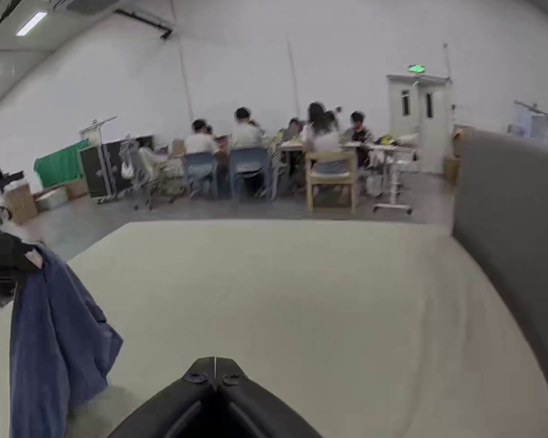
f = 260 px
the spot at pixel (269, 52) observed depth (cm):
511.7
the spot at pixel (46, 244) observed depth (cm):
276.6
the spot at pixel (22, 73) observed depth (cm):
521.5
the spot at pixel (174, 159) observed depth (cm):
442.0
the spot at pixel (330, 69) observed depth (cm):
509.2
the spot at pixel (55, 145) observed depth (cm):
642.3
